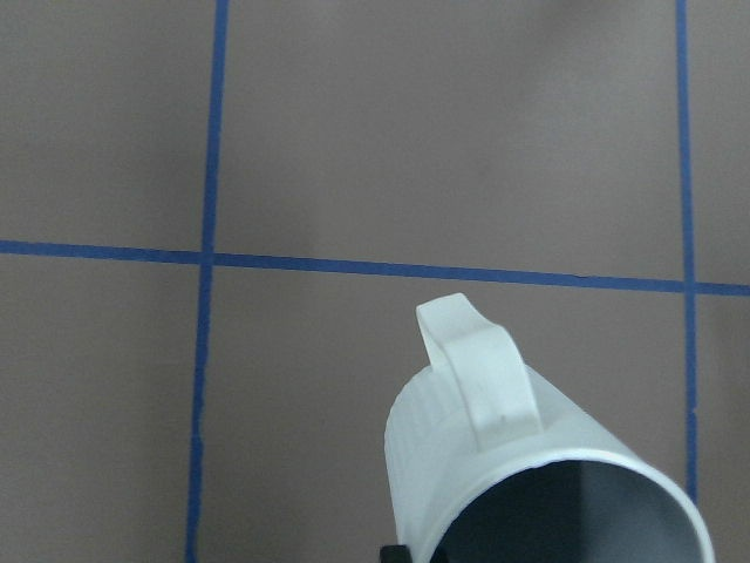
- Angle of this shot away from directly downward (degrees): 7
